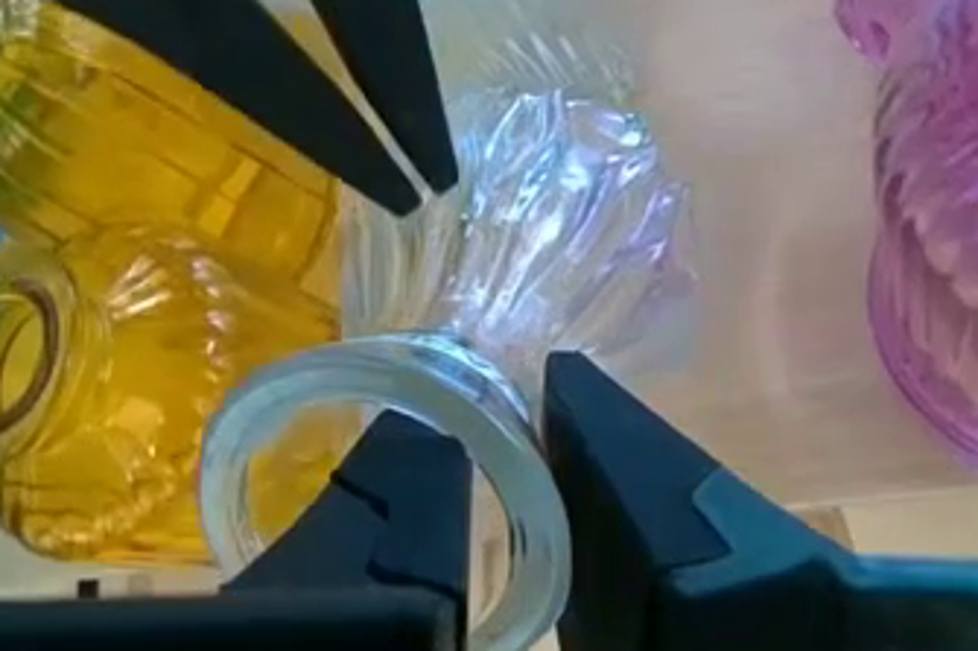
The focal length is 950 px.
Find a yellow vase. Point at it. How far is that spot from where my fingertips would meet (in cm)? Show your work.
Where the fingertips would meet: at (495, 401), depth ≈ 10.9 cm
Yellow vase: at (91, 340), depth ≈ 16.6 cm
Forward = object depth - fingertip depth = 16.6 - 10.9 = 5.7 cm
Right of the fingertips ≈ -6.5 cm
Down from the fingertips ≈ -0.1 cm
Distance = √(forward² + right² + down²) = √(5.7² + (-6.5)² + (-0.1)²) = 8.6 cm
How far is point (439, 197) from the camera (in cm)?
13.1
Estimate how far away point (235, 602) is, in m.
0.036
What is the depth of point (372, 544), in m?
0.064
